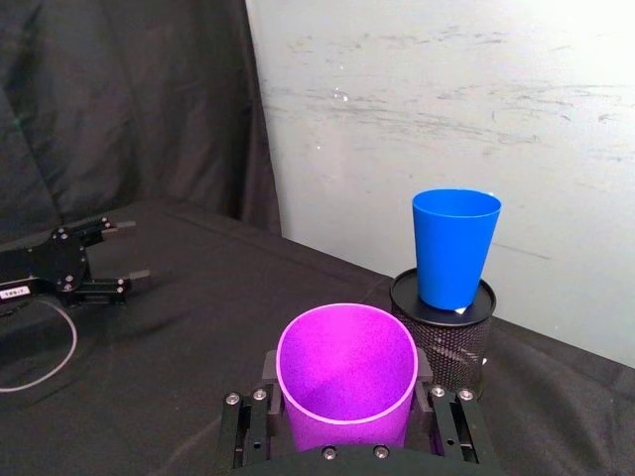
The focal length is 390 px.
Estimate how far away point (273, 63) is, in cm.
90.8
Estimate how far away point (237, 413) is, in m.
0.13
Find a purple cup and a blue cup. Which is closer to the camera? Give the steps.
Purple cup: pixel (344, 356), depth ≈ 17.3 cm
Blue cup: pixel (454, 218), depth ≈ 26.1 cm
Comparison: 17.3 < 26.1
Closer: purple cup
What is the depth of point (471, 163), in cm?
66.4
